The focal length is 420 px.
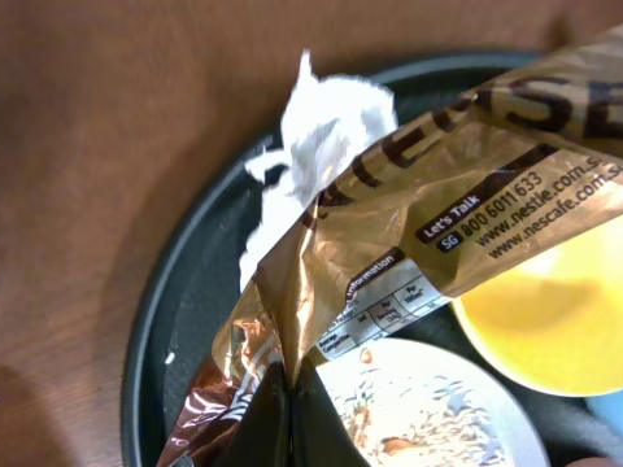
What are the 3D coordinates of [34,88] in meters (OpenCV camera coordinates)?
(-0.146, -0.076, 0.214)

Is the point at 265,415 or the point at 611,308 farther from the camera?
the point at 611,308

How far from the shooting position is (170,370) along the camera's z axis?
0.712ft

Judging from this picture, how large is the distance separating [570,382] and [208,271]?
17.8 cm

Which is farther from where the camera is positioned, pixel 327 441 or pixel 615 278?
pixel 615 278

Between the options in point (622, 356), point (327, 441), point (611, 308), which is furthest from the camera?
point (611, 308)

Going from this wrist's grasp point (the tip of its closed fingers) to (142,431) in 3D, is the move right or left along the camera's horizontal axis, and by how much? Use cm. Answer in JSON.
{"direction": "left", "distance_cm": 8.1}

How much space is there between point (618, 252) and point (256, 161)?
196 millimetres

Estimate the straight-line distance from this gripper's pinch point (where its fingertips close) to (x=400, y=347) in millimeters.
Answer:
140

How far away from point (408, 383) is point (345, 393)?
0.034 m

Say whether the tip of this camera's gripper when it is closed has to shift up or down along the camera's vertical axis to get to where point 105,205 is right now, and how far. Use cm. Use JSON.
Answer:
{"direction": "up", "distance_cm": 4.9}

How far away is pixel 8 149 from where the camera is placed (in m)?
0.214

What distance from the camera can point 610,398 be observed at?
21.5 centimetres

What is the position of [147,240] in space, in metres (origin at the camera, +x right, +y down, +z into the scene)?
(-0.087, 0.004, 0.221)

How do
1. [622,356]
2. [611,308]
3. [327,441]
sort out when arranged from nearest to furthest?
[327,441]
[622,356]
[611,308]

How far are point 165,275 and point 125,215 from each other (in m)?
0.045

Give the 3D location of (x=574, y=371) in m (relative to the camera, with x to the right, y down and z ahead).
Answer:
(0.122, 0.064, 0.199)

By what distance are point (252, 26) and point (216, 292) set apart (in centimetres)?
14.2

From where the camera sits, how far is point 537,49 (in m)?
0.232

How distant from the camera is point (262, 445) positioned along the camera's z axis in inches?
2.41

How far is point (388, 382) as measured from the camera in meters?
0.223

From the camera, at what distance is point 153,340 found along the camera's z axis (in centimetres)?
20.6

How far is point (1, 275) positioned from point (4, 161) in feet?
0.199

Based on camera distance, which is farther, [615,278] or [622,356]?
[615,278]

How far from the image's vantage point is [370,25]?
22.6 cm

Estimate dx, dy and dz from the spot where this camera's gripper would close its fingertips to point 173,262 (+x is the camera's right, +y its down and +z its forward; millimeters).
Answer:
(-62, -20, 106)

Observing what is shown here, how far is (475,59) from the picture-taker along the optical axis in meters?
0.223
